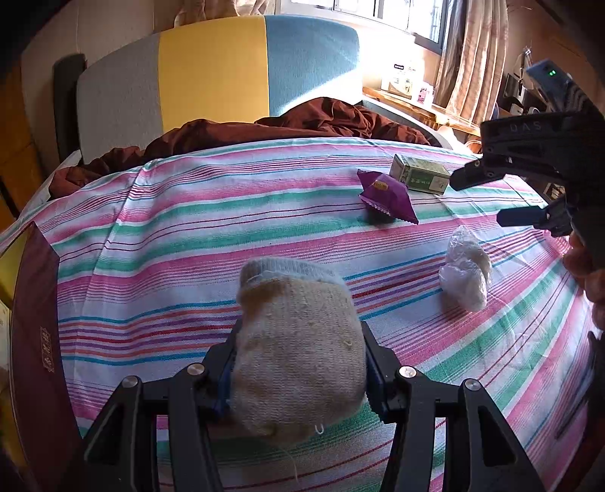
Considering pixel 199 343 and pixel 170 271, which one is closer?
pixel 199 343

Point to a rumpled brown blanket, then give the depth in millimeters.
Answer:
(310, 121), 420 millimeters

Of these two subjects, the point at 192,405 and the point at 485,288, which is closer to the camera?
the point at 192,405

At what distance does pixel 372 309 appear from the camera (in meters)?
0.138

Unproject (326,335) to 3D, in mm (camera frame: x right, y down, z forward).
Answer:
(10, 27, 84)

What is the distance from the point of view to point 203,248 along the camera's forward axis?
16.0cm

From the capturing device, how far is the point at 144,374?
0.323ft

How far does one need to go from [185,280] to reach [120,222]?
0.123 metres

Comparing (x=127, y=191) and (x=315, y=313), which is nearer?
(x=315, y=313)

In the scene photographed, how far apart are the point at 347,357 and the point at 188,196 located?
20.3 cm

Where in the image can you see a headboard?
(212,72)

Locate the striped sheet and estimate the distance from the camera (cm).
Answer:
(227,212), 18.9 cm

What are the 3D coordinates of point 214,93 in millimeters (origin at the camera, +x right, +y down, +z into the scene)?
(-291, -579, 589)

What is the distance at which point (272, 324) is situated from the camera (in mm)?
85

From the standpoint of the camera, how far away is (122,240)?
166 millimetres

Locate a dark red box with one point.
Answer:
(38, 322)

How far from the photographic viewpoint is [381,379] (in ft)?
0.236

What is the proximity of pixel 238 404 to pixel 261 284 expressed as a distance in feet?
0.164

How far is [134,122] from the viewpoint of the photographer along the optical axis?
54.0cm

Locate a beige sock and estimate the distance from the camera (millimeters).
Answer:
(295,352), 77 millimeters

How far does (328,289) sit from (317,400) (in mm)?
47

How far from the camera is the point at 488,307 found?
14.2cm
